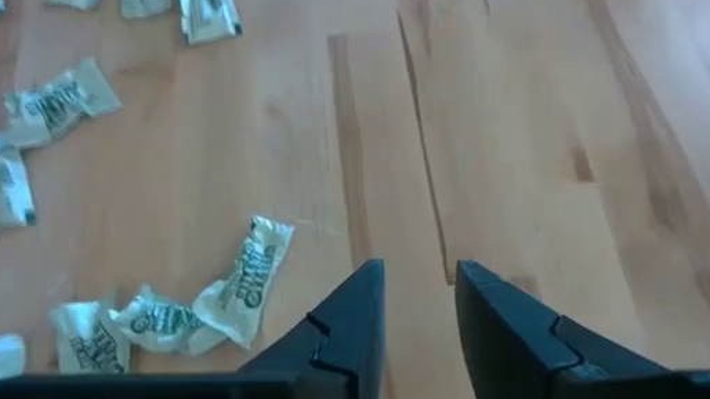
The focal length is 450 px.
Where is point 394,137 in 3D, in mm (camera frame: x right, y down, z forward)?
(22, -33, 242)

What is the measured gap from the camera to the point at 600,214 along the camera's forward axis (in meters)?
0.220

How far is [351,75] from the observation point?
0.257 metres

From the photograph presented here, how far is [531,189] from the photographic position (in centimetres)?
22.7

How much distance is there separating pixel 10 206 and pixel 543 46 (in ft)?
0.973

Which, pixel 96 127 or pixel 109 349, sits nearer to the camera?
pixel 109 349

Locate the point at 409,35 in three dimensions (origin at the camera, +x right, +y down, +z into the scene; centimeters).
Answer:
(3.3, -9.7, 26.6)

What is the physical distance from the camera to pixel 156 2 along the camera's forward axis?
27.8 centimetres

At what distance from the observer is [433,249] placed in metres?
0.218

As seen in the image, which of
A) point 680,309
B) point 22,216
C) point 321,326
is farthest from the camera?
point 22,216

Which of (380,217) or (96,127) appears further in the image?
(96,127)

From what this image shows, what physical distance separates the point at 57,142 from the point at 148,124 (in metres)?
0.047

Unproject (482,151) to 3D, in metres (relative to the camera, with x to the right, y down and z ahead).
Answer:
(0.068, -0.026, 0.236)

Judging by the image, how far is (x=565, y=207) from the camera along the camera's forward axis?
22.3 cm

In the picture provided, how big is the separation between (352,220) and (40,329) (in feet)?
0.495

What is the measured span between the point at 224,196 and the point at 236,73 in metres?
0.075

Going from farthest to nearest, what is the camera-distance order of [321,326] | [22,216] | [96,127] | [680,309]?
[96,127]
[22,216]
[680,309]
[321,326]

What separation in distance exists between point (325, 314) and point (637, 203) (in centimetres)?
21.1

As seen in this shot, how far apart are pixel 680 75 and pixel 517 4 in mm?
104

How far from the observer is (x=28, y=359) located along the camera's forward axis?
0.678 ft

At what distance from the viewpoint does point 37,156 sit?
0.803 feet

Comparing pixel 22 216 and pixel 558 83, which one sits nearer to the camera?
pixel 22 216

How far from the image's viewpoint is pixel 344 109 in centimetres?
24.9
